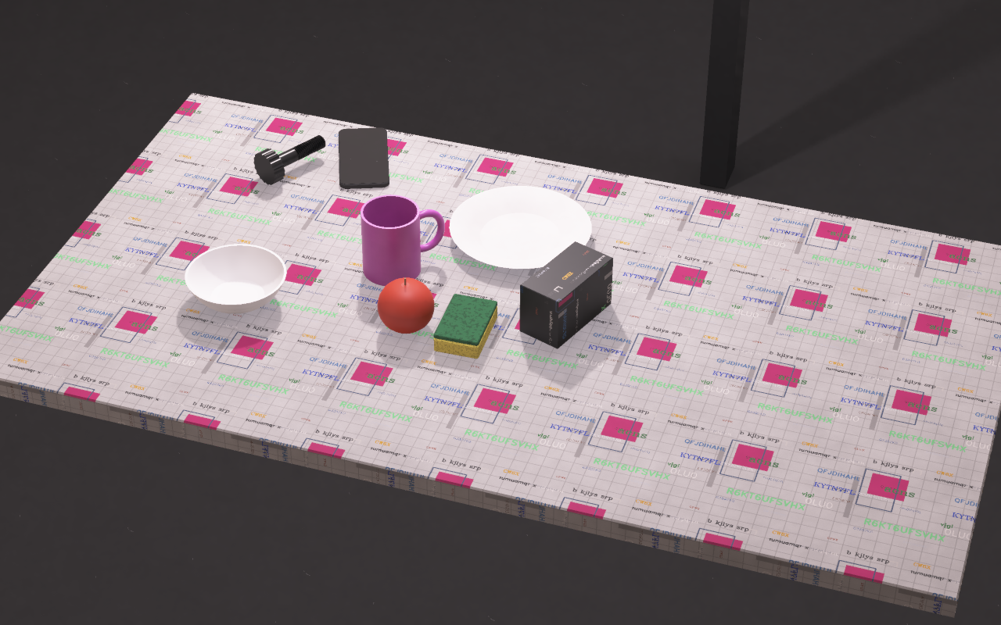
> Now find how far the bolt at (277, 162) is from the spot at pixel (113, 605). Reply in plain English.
Roughly 1.01 metres.
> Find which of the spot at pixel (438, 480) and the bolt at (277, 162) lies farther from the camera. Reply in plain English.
It's the bolt at (277, 162).
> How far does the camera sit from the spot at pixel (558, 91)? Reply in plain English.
Roughly 4.85 metres from the viewpoint.
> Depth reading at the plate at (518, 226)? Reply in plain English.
About 2.87 metres.
